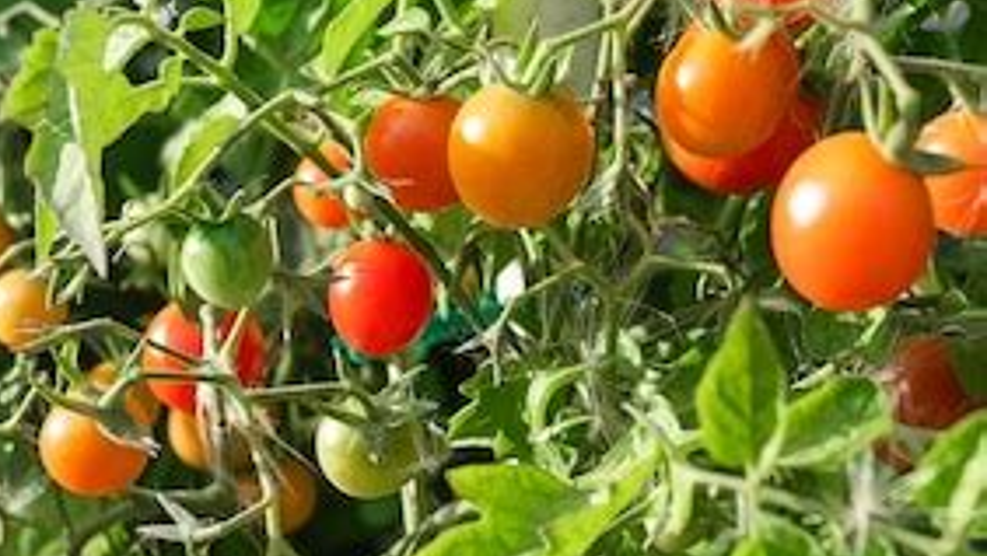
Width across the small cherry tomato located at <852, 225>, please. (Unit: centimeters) 2.6 cm
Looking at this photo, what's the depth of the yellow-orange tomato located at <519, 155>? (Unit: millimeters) 709 mm
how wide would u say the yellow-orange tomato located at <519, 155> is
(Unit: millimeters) 25 mm
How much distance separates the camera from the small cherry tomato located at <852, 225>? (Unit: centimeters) 66.1 cm
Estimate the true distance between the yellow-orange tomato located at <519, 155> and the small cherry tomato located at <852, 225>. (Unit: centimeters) 7.0 cm
